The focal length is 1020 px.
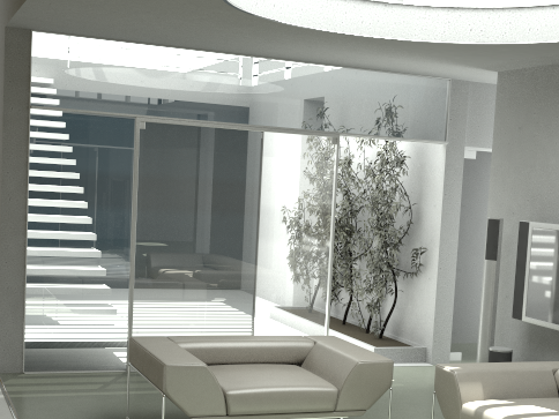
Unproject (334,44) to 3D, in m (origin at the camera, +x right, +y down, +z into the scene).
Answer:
(0.42, -1.23, 7.81)

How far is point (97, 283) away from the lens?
28.1ft

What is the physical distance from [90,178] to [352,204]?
3.53 m

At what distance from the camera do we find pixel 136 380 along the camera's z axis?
8.28m

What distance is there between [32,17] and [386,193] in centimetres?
381

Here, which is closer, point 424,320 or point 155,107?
point 155,107

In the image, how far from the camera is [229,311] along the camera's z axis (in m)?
8.89

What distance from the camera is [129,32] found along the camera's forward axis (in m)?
8.06

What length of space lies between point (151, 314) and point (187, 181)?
1.15 metres

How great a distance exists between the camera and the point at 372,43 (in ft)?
24.9

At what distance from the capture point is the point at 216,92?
8815 mm

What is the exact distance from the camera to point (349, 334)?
417 inches

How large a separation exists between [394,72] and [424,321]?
2.39 metres

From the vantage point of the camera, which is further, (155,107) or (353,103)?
(353,103)

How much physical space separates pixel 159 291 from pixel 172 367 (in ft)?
9.09

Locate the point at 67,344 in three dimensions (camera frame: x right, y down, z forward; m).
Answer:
(-1.72, 1.11, 8.49)

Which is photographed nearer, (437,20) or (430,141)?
(437,20)

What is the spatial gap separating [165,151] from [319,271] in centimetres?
171

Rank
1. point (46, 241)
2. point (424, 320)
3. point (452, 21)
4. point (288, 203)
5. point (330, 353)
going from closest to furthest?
1. point (330, 353)
2. point (452, 21)
3. point (46, 241)
4. point (288, 203)
5. point (424, 320)

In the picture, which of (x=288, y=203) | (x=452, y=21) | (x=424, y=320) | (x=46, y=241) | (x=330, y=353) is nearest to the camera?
(x=330, y=353)

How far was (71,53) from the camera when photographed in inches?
331

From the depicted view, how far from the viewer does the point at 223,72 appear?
29.0 feet

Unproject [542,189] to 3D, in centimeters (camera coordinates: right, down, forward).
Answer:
(208, -16, 802)
